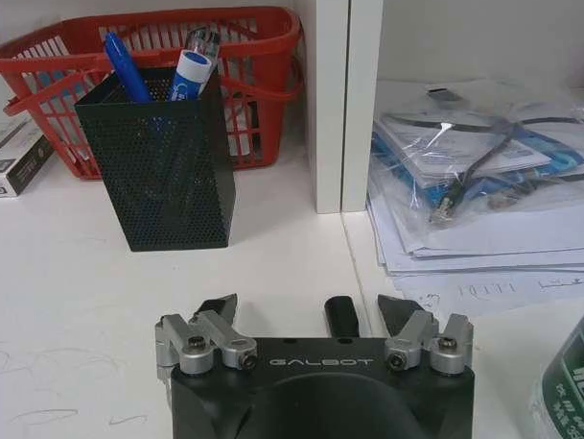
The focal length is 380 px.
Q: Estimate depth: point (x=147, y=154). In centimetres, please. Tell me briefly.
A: The range from the camera to point (x=147, y=154) is 22.4cm.
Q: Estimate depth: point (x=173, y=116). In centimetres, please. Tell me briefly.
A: The range from the camera to point (x=173, y=116) is 21.1cm.
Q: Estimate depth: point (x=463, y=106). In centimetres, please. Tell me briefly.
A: The range from the camera to point (x=463, y=106) is 36.0cm.
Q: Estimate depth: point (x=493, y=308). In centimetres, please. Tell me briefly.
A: The range from the camera to point (x=493, y=308) is 21.5cm.
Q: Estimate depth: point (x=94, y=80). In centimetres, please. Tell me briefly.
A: The range from the camera to point (x=94, y=80) is 27.5cm.
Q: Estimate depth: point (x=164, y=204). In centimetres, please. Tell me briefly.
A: The range from the camera to point (x=164, y=204) is 24.7cm.
